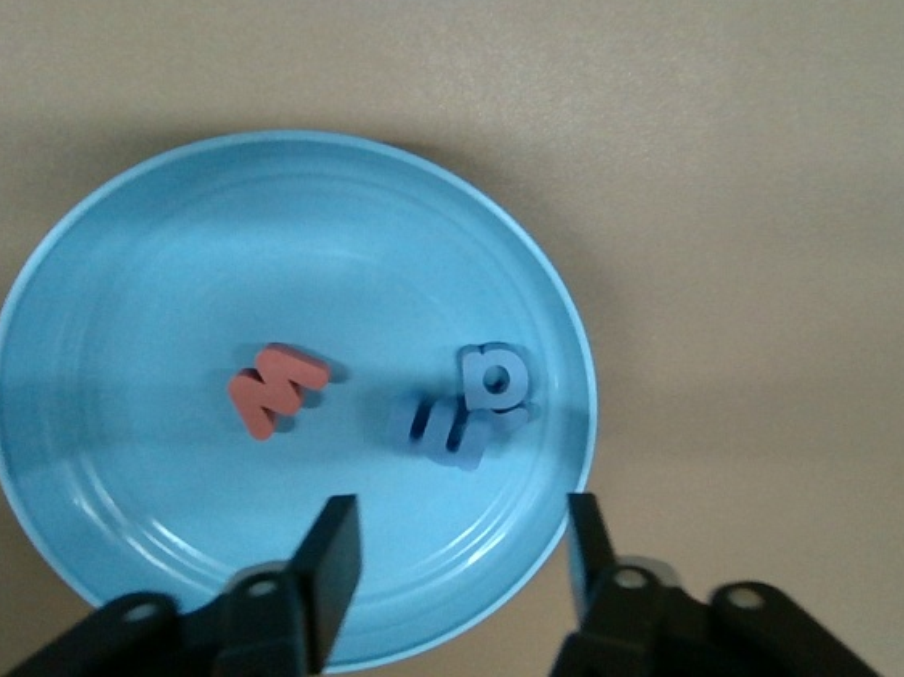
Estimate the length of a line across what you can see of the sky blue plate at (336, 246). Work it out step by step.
True size ≈ 19.2 cm
Edges: (4, 310), (588, 468)
Size in pixels = √((588 - 4)² + (468 - 310)²) = 605 px
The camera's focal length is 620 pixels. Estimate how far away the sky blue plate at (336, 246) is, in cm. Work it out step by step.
Depth = focal length × true size / size in pixels = 620 × 19.2 / 605 = 19.7 cm
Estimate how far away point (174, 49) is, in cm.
19.8
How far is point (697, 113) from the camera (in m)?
0.22
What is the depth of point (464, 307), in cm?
22.2
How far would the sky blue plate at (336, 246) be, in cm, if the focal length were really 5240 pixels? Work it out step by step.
Depth = focal length × true size / size in pixels = 5240 × 19.2 / 605 = 166.3 cm
